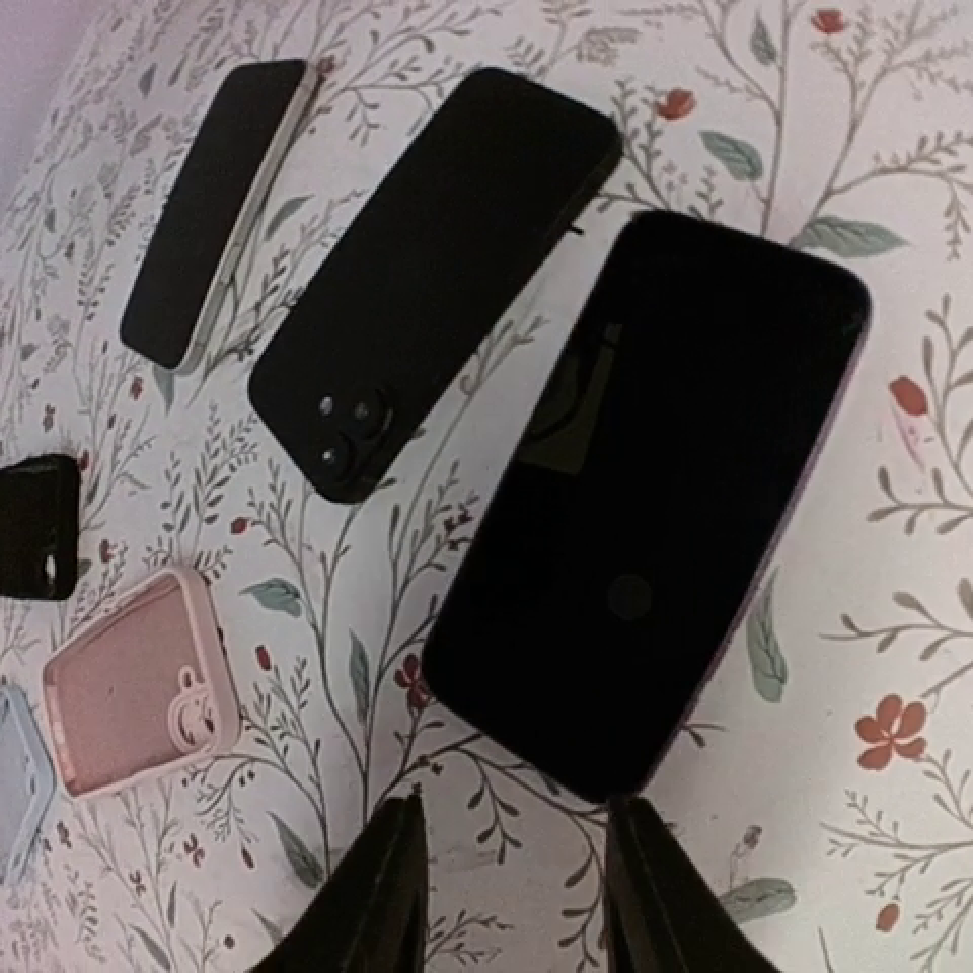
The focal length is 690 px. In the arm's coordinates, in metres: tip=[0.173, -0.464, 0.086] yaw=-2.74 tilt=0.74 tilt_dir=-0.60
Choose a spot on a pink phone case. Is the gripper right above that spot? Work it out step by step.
Pink phone case: pixel (142, 704)
Going straight down, the gripper lands at: (644, 735)
Error right in the image ≈ -0.213 m
Error up in the image ≈ -0.018 m, after correcting for the viewing angle (in raw pixels, the point is above the landing spot)
Image right, in the arm's axes = (cos(yaw), sin(yaw)) = (cos(-2.74), sin(-2.74)) = (-0.920, -0.391)
Image up, in the arm's axes = (-sin(yaw), cos(yaw)) = (0.391, -0.920)
Move = error right × image right + error up × image up = -0.213 × (-0.920, -0.391) + (-0.018) × (0.391, -0.920) = (0.189, 0.100) m
Goal = tip + move = (0.173, -0.464) + (0.189, 0.100) = (0.362, -0.364) m
Distance to move = √(0.189² + 0.100²) = 0.214 m
Lined up (within 0.02 m)? 0.214 ≥ 0.02, so no
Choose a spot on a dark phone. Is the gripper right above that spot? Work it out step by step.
Dark phone: pixel (25, 501)
Going straight down, the gripper lands at: (644, 735)
Error right in the image ≈ -0.338 m
Error up in the image ≈ 0.074 m
Image right, in the arm's axes = (cos(yaw), sin(yaw)) = (cos(-2.74), sin(-2.74)) = (-0.920, -0.391)
Image up, in the arm's axes = (-sin(yaw), cos(yaw)) = (0.391, -0.920)
Move = error right × image right + error up × image up = -0.338 × (-0.920, -0.391) + 0.074 × (0.391, -0.920) = (0.340, 0.064) m
Goal = tip + move = (0.173, -0.464) + (0.340, 0.064) = (0.513, -0.400) m
Distance to move = √(0.340² + 0.064²) = 0.346 m
Lined up (within 0.02 m)? 0.346 ≥ 0.02, so no
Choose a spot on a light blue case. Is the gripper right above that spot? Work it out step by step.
Light blue case: pixel (13, 789)
Going straight down, the gripper lands at: (644, 735)
Error right in the image ≈ -0.384 m
Error up in the image ≈ -0.102 m
Image right, in the arm's axes = (cos(yaw), sin(yaw)) = (cos(-2.74), sin(-2.74)) = (-0.920, -0.391)
Image up, in the arm's axes = (-sin(yaw), cos(yaw)) = (0.391, -0.920)
Move = error right × image right + error up × image up = -0.384 × (-0.920, -0.391) + (-0.102) × (0.391, -0.920) = (0.313, 0.244) m
Goal = tip + move = (0.173, -0.464) + (0.313, 0.244) = (0.486, -0.220) m
Distance to move = √(0.313² + 0.244²) = 0.397 m
Lined up (within 0.02 m)? 0.397 ≥ 0.02, so no
